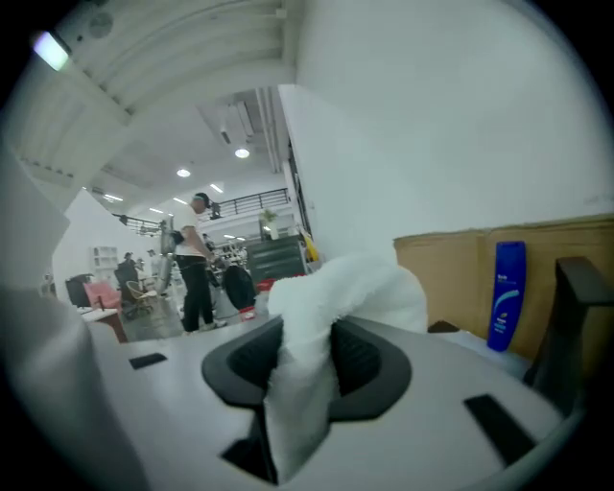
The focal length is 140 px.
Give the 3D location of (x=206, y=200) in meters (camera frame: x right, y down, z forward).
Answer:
(-1.197, -0.482, 1.495)

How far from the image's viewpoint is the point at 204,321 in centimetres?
138.8

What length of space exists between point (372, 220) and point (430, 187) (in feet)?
0.994

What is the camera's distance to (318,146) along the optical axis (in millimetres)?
1038

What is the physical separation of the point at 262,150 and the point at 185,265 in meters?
6.375

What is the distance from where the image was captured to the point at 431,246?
0.299m

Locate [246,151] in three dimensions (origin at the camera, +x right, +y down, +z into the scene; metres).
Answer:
(-2.488, -3.679, 5.132)

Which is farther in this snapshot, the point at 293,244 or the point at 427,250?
the point at 293,244

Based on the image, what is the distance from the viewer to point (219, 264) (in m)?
1.345

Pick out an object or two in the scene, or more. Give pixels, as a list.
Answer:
- white towel (336, 287)

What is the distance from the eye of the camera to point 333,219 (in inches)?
44.20

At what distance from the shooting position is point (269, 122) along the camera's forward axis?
3.720 m

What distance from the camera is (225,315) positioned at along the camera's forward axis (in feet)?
5.868

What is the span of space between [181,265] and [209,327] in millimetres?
815

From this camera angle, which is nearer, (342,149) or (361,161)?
(361,161)

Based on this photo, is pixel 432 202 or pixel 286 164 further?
pixel 286 164

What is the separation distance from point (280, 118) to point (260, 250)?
4534 mm

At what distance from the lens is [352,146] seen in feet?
1.880
